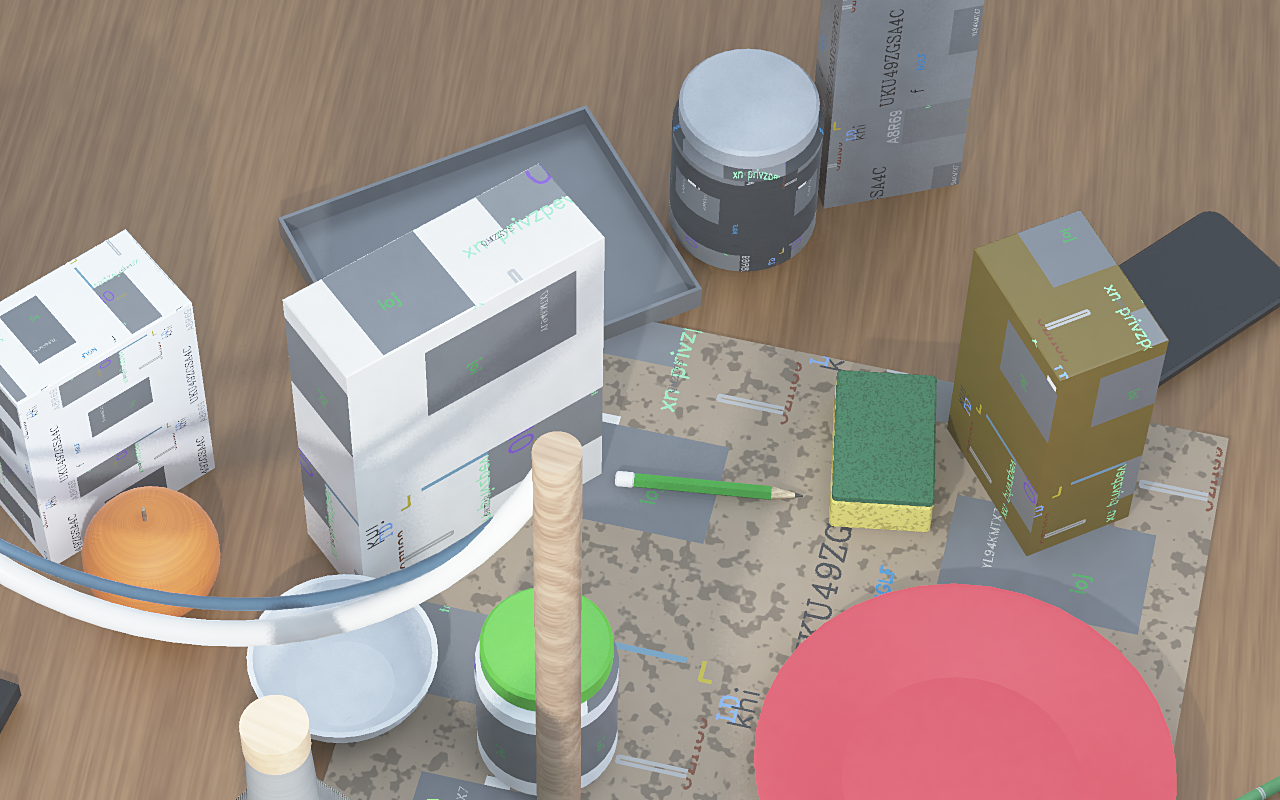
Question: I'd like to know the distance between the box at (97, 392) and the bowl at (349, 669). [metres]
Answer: 0.20 m

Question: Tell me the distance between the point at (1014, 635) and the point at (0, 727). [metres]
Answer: 0.54 m

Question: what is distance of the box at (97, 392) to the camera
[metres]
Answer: 1.86 m

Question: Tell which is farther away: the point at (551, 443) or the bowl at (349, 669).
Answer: the bowl at (349, 669)

